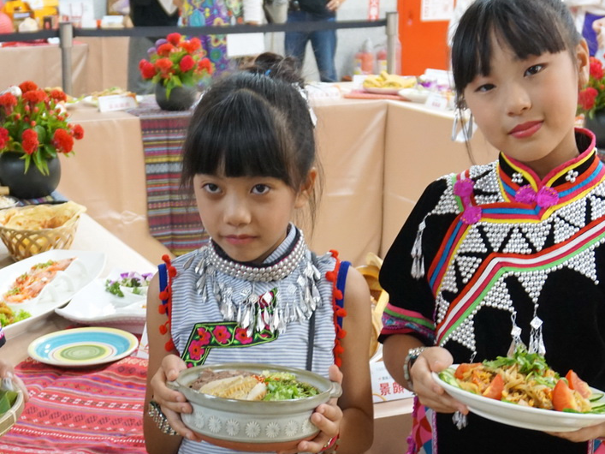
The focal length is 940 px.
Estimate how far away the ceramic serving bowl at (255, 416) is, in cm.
109.7
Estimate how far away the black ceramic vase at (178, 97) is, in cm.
430.1
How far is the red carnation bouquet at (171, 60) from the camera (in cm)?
420.7
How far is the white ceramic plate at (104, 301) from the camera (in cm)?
201.8
